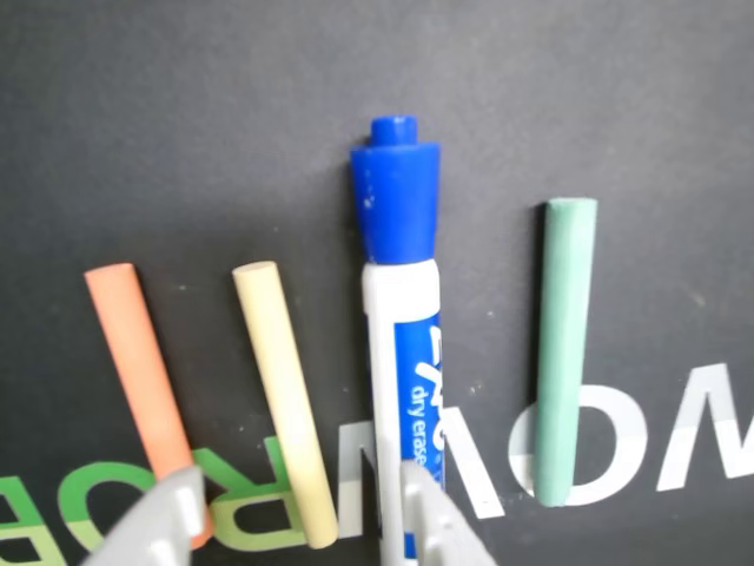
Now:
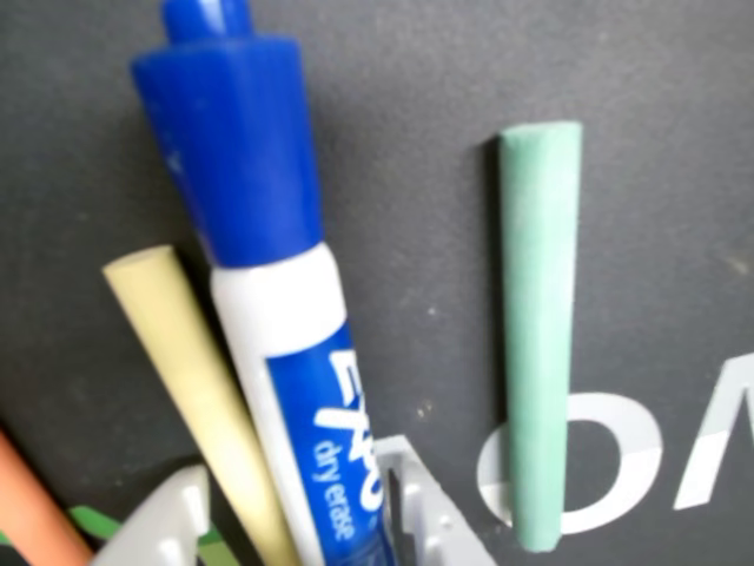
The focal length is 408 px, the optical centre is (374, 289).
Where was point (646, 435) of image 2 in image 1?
[635, 425]
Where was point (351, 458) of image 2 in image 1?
[432, 404]
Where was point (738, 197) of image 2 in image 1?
[698, 253]
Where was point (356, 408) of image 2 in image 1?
[439, 369]
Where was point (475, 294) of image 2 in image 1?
[520, 304]
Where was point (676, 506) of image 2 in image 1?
[658, 488]
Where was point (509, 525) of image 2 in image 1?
[530, 492]
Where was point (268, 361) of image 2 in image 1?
[395, 324]
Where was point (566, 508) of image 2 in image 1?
[574, 481]
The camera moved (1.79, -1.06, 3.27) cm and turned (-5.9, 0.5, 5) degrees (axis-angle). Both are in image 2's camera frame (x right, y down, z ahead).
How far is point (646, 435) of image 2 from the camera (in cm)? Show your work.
In image 1: (635, 425)
Lens distortion: small
Corrected for the turn = (635, 425) rotated by (5.9, -0.5, -5) degrees = (632, 357)
Parallax in y = 357 - 435 = -78 px
Pixels from centre = 357 - 289 = 68 px
Depth = (focal length * move down - pixels from centre * move ahead) / parallax = (408 * (-1.06) - 68 * 3.27) / (-78) = (-432.48 - 222.36) / (-78) = -654.84 / (-78) = 8.4 cm
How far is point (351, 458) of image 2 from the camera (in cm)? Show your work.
In image 1: (432, 404)
Lens distortion: small
Corrected for the turn = (432, 404) rotated by (5.9, -0.5, -5) degrees = (435, 355)
Parallax in y = 355 - 458 = -103 px
Pixels from centre = 355 - 289 = 66 px
Depth = (focal length * move down - pixels from centre * move ahead) / parallax = (408 * (-1.06) - 66 * 3.27) / (-103) = (-432.48 - 215.82) / (-103) = -648.3 / (-103) = 6.3 cm
